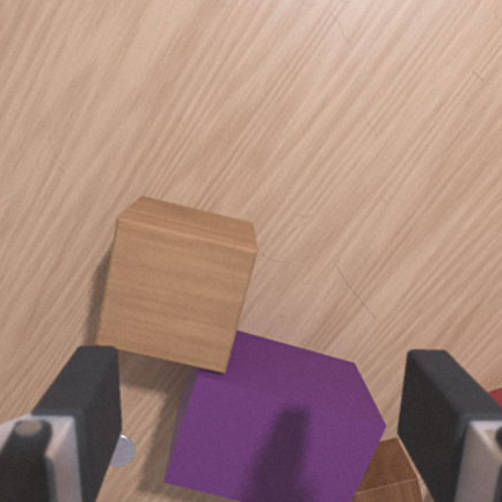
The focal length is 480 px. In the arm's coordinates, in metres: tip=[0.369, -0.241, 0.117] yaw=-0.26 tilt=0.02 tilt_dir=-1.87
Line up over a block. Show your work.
Block: pixel (176, 283)
Going straight down, the gripper lands at: (247, 261)
Error right in the picture ≈ -0.030 m
Error up in the picture ≈ 0.007 m (as if seen from straight overhead; perspective puts the point's pixel below the landing spot)
Picture right, in the arm's axes = (cos(yaw), sin(yaw)) = (cos(-0.26), sin(-0.26)) = (0.966, -0.257)
Picture up, in the arm's axes = (-sin(yaw), cos(yaw)) = (0.257, 0.966)
Move = error right × picture right + error up × picture up = -0.030 × (0.966, -0.257) + 0.007 × (0.257, 0.966) = (-0.027, 0.014) m
New position = tip + move = (0.369, -0.241) + (-0.027, 0.014) = (0.342, -0.227) m
Length of the move = √((-0.027)² + 0.014²) = 0.030 m
Lined up already (within 0.02 m)? 0.030 ≥ 0.02, so no
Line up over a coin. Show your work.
Coin: pixel (123, 451)
Going straight down, the gripper lands at: (247, 261)
Error right in the picture ≈ -0.070 m
Error up in the picture ≈ -0.116 m
Picture right, in the arm's axes = (cos(yaw), sin(yaw)) = (cos(-0.26), sin(-0.26)) = (0.966, -0.257)
Picture up, in the arm's axes = (-sin(yaw), cos(yaw)) = (0.257, 0.966)
Move = error right × picture right + error up × picture up = -0.070 × (0.966, -0.257) + (-0.116) × (0.257, 0.966) = (-0.097, -0.094) m
New position = tip + move = (0.369, -0.241) + (-0.097, -0.094) = (0.272, -0.335) m
Length of the move = √((-0.097)² + (-0.094)²) = 0.135 m
Lined up already (within 0.02 m)? 0.135 ≥ 0.02, so no
